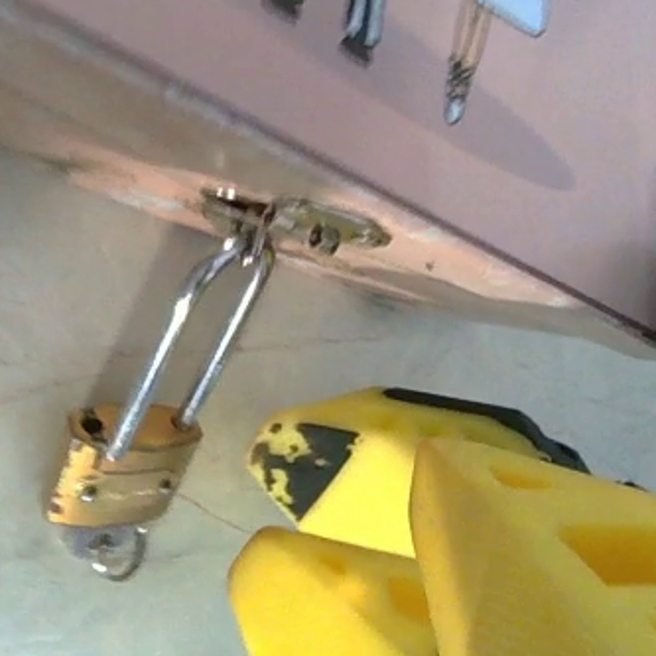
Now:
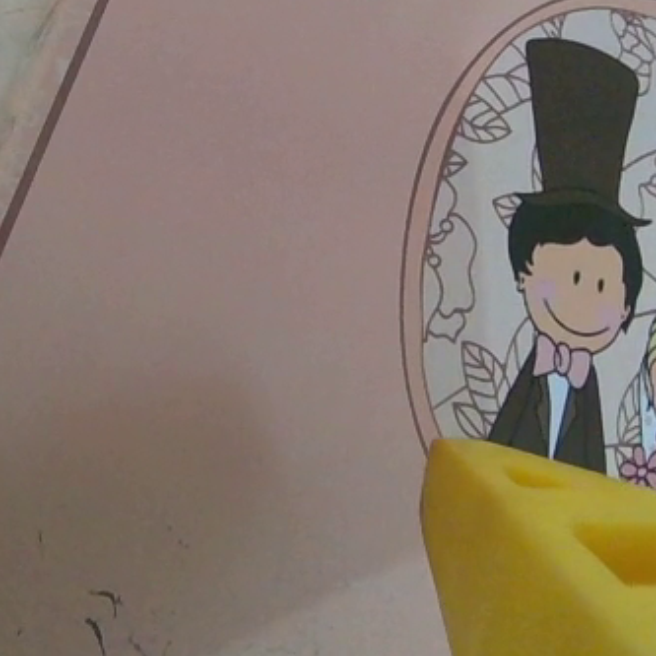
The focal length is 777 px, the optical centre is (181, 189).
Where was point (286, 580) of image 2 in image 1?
out of view
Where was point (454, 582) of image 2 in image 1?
on the gripper
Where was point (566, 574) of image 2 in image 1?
on the gripper
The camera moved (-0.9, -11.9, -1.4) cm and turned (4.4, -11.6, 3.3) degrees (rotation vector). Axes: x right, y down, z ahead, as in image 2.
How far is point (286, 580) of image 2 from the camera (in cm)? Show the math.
In image 1: out of view, so can't triangulate
Depth ≈ 10.5 cm
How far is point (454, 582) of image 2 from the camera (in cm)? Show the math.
In image 1: it moves with the camera, so can't triangulate
Depth ≈ 8.4 cm
